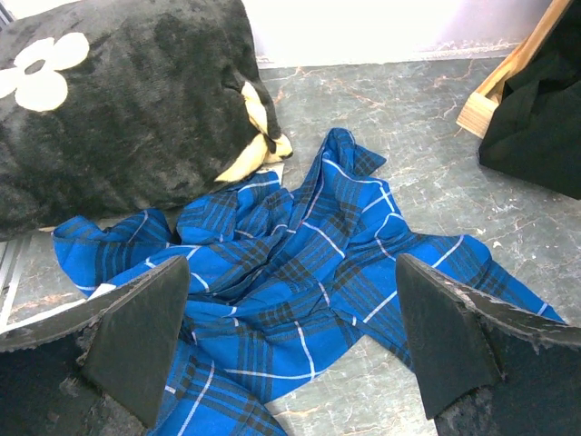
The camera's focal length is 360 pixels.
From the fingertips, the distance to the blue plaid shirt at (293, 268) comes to 9.9 in.
